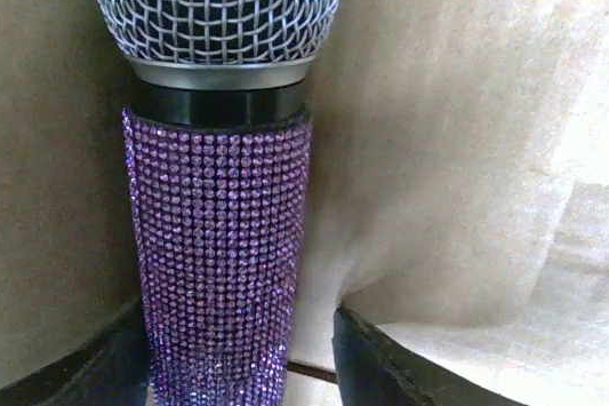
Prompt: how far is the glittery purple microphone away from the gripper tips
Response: Approximately 3.3 in

